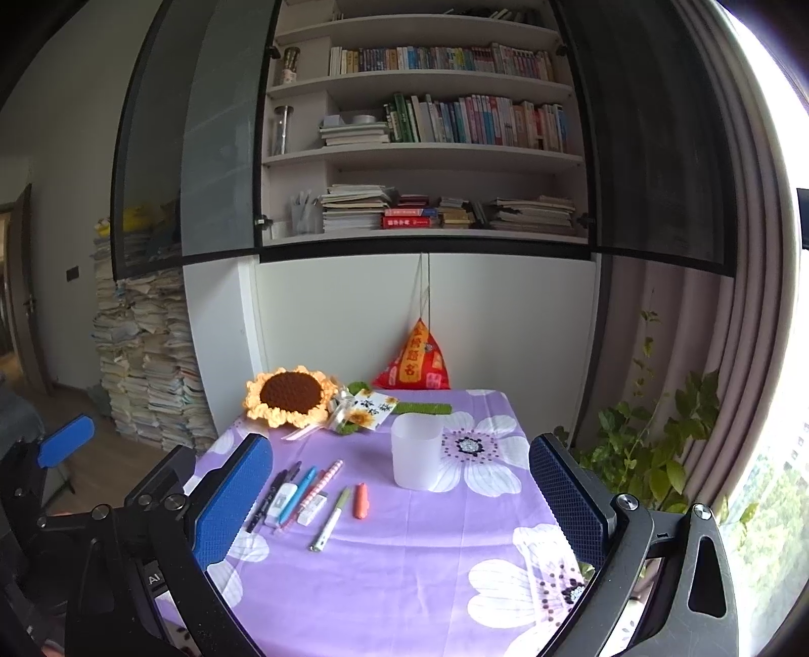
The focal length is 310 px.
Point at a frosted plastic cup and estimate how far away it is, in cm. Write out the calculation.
Position in the image: (422, 448)
Opposite edges: (392, 449), (440, 453)
Apparent size = √((440 − 392)² + (453 − 449)²) = 48 px
True size ≈ 6.6 cm
Distance from the camera = focal length × true size / apparent size = 310 × 6.6 / 48 = 42.6 cm
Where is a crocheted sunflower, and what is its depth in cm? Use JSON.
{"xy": [296, 397], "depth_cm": 57.4}
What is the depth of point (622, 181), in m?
0.61
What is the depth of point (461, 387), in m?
0.94
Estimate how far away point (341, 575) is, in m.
0.28
